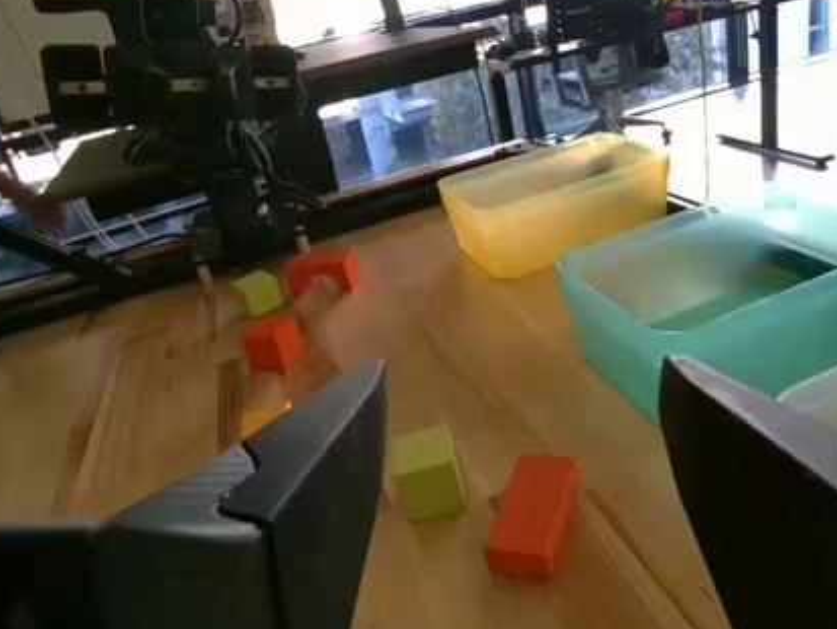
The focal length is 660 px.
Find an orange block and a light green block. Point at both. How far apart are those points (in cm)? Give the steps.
Orange block: pixel (534, 512), depth ~ 29.8 cm
Light green block: pixel (426, 473), depth ~ 31.7 cm
Difference in the image plane ~ 5.1 cm
Depth difference = 31.7 - 29.8 = 1.9 cm
Distance = sqrt(difference in the image plane**2 + depth difference**2) = sqrt(5.1**2 + 1.9**2) = 5.4 cm
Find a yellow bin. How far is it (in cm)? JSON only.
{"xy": [544, 201], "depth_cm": 53.0}
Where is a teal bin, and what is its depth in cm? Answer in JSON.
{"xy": [801, 293], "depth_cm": 32.7}
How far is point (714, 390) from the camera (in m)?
0.09
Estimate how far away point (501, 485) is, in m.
0.34
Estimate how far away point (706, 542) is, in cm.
9.0
